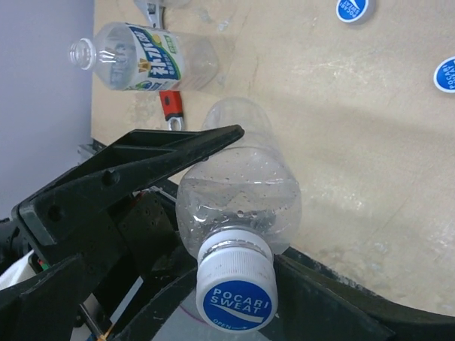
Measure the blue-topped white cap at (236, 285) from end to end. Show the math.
True size ≈ 3.8 cm
Endpoints: (236, 229), (236, 333)
Size in pixels = 333 - 229 = 104 px
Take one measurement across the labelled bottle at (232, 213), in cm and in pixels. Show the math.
True size ≈ 6.2 cm
Endpoints: (177, 199), (296, 231)
Size in pixels = sqrt((296 - 177)^2 + (231 - 199)^2) = 123 px
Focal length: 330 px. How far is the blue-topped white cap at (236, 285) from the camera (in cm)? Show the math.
Distance = focal length * true size / size in pixels = 330 * 3.8 / 104 = 12.1 cm
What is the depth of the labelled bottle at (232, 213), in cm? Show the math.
Distance = focal length * true size / size in pixels = 330 * 6.2 / 123 = 16.6 cm
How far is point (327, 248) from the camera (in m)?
0.385
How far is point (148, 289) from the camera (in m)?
0.196
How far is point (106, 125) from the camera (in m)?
0.678
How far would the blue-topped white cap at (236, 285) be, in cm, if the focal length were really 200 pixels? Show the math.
Distance = focal length * true size / size in pixels = 200 * 3.8 / 104 = 7.3 cm
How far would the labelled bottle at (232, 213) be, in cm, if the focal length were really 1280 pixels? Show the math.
Distance = focal length * true size / size in pixels = 1280 * 6.2 / 123 = 64.5 cm
